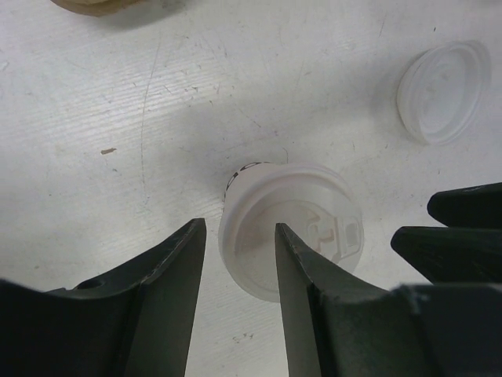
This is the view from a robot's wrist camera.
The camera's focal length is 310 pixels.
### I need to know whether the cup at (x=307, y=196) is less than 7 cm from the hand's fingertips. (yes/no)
yes

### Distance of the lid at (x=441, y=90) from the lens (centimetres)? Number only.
28.5

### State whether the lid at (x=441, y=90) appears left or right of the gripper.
right

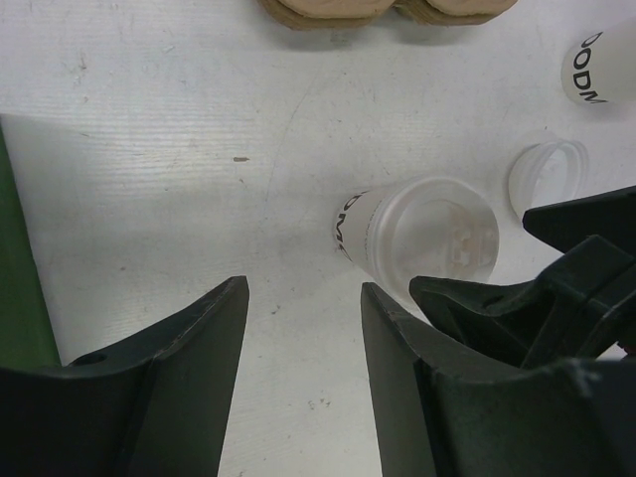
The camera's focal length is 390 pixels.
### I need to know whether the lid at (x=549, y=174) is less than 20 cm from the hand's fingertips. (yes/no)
no

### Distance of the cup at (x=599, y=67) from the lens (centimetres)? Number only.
35.9

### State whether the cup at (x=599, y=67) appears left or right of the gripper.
right

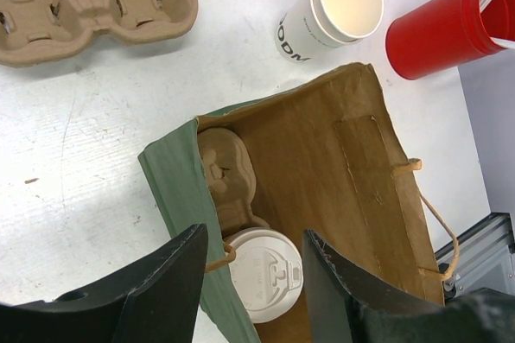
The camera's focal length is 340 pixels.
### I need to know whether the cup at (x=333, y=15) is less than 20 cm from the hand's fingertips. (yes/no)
no

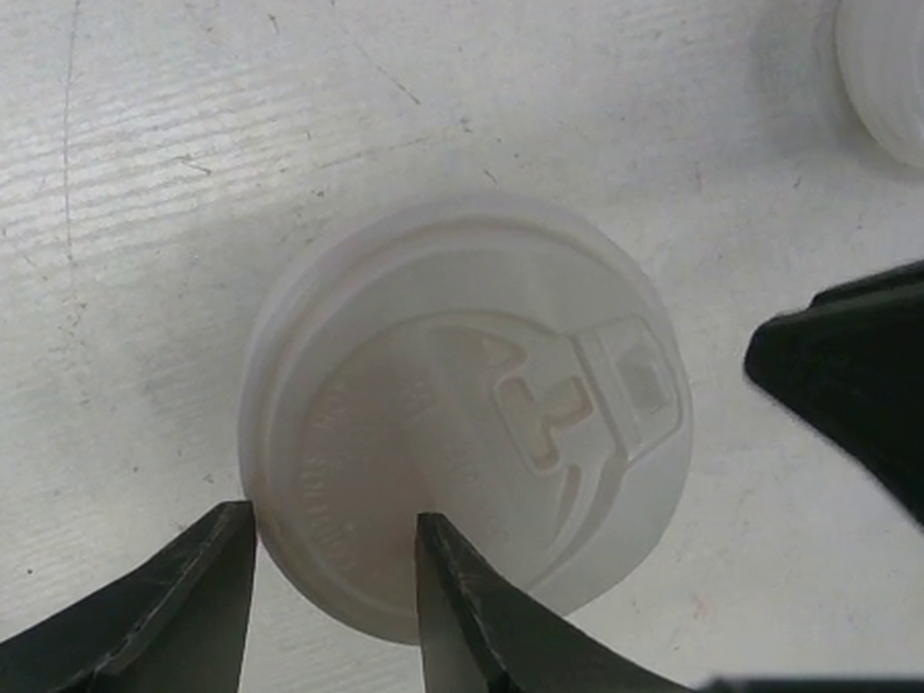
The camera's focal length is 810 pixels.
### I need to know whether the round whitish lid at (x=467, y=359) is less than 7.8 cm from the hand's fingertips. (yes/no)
yes

